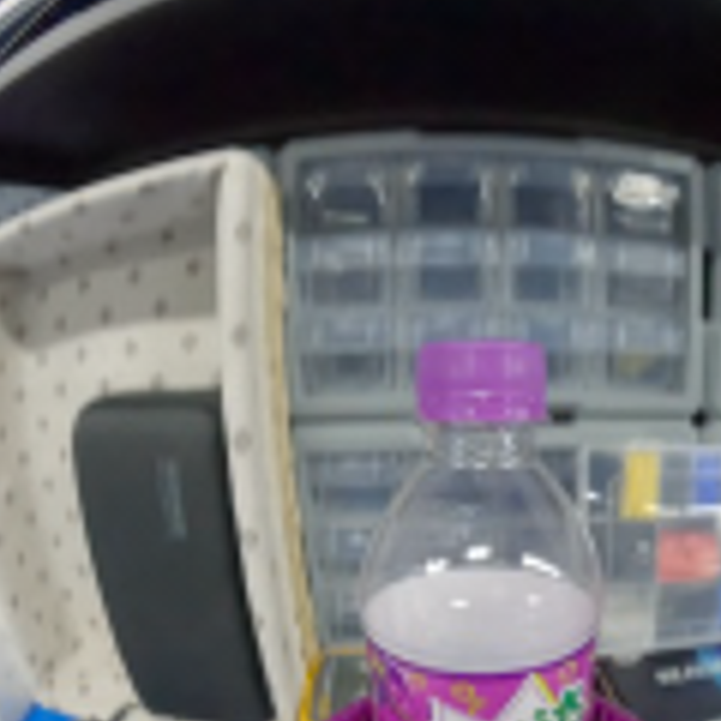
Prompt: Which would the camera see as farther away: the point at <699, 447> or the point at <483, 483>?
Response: I'd go with the point at <699, 447>.

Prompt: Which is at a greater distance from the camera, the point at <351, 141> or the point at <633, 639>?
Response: The more distant is the point at <351, 141>.

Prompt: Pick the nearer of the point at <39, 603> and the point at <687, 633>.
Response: I'd say the point at <687, 633>.

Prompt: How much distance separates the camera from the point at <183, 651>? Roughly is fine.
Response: 267 millimeters.

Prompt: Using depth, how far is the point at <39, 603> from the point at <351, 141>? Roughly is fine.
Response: 409 millimeters or so.

